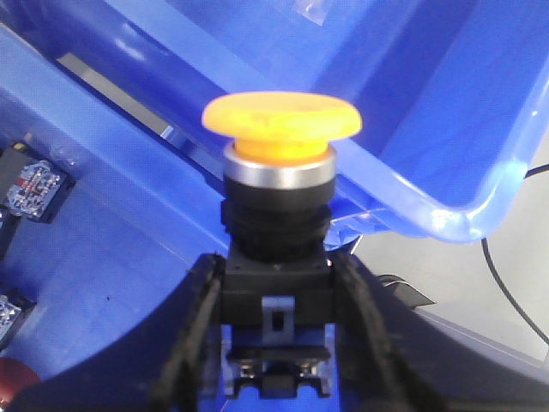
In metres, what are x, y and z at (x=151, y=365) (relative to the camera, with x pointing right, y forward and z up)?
(-0.019, 0.066, -0.027)

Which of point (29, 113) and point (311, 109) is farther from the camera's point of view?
point (29, 113)

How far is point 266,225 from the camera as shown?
10.8 centimetres

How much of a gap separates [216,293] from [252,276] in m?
0.010

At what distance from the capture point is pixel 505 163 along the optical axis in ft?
0.602

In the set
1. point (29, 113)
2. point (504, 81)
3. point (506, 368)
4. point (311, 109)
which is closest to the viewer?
point (506, 368)

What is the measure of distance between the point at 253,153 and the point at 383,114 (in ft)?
0.880

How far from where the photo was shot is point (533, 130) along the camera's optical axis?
0.189 metres

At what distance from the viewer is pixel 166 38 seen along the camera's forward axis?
0.522 ft

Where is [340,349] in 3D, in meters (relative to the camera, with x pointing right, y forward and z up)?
(0.016, 0.105, -0.040)

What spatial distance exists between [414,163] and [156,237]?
17.5 cm

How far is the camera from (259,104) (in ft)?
0.347

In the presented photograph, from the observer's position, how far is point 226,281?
4.26 inches

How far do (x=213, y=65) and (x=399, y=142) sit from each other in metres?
0.207

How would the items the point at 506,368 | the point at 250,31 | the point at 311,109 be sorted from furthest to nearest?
the point at 250,31 > the point at 311,109 > the point at 506,368

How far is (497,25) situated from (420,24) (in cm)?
8.5

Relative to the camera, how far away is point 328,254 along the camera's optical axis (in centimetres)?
12.0

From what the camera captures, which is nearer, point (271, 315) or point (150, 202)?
point (271, 315)

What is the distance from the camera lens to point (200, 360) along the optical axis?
85 millimetres

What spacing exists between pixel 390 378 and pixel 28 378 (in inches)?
10.18

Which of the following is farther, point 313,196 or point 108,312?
point 108,312

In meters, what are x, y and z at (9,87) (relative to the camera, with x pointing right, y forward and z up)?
(-0.088, 0.142, 0.034)

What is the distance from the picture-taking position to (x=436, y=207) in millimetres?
171
